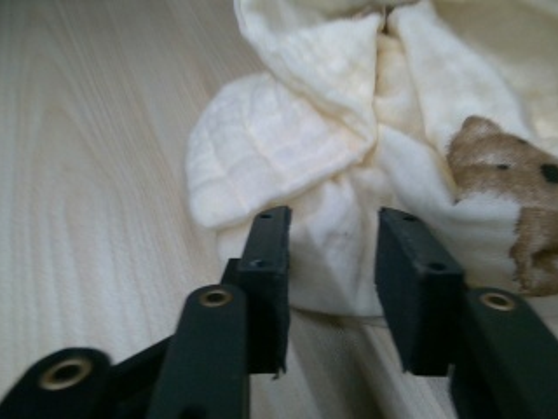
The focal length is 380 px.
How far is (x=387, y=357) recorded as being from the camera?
0.102 meters

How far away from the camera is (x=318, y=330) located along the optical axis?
108 mm

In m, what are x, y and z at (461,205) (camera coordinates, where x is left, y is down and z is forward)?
(-0.035, -0.001, 0.072)

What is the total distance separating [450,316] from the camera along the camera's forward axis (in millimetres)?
64

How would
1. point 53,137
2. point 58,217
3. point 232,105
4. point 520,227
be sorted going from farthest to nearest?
point 53,137 → point 58,217 → point 232,105 → point 520,227

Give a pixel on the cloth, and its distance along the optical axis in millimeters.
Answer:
(318, 123), 104 millimeters

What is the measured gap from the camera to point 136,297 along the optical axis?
119 millimetres

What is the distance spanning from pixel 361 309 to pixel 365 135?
0.045 m

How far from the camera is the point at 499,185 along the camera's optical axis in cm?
6.8

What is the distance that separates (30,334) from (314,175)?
9.7 centimetres

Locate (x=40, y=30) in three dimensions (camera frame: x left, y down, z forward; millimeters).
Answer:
(125, -94, 203)

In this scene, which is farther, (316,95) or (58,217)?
(58,217)

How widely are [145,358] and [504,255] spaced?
6.8 centimetres

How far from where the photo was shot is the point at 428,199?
7.9cm

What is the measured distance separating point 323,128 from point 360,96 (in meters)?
0.013

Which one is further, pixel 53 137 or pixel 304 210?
pixel 53 137

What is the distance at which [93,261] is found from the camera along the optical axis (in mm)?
127

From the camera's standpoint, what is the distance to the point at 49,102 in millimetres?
172
